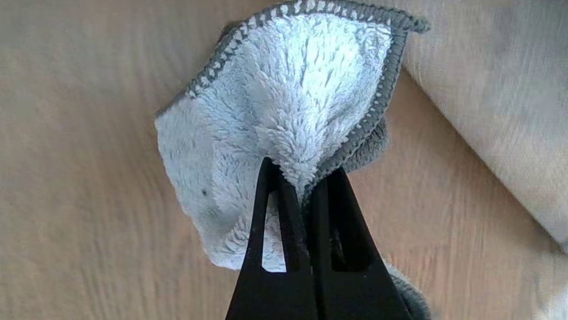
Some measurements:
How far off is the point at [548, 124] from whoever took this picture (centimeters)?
25.9 centimeters.
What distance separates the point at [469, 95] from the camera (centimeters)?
25.9 centimeters.
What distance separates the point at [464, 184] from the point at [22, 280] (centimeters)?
37.4 centimeters.
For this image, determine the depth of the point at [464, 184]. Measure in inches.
13.6 inches.
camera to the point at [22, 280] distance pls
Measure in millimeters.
249 millimeters.
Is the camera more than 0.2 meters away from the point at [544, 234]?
Yes.
